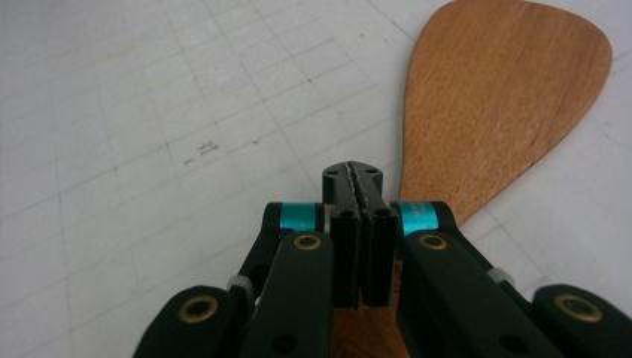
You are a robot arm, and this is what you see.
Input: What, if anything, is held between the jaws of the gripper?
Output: Nothing appears to be held.
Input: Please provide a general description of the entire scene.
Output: A black robotic gripper with turquoise accents and brass-coloured fittings extends over a pale surface marked with faint grid lines. A flat, brown wooden utensil with a broad, rounded head lies on the surface, partly hidden by the gripper.
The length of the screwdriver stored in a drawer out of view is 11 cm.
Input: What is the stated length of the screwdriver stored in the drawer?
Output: 11 cm
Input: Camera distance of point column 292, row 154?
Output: 13.1 centimetres
